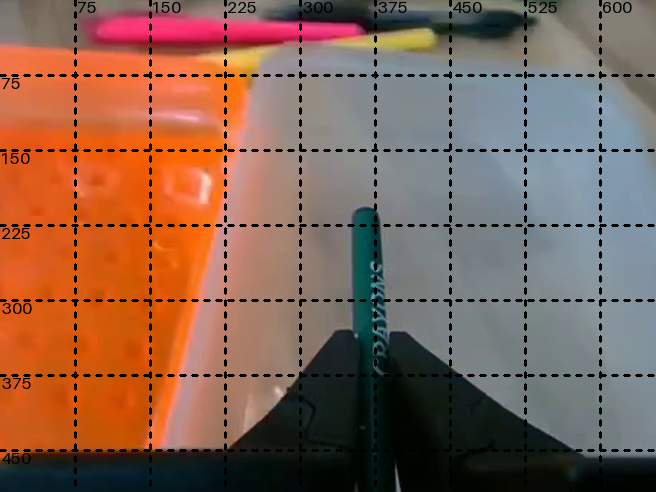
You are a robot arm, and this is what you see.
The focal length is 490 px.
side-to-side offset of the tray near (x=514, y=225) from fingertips 6.0 centimetres to the right
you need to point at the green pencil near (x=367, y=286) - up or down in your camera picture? up
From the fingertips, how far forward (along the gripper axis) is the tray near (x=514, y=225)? ~9.0 centimetres
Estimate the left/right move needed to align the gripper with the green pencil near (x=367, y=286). 0.3 centimetres to the left
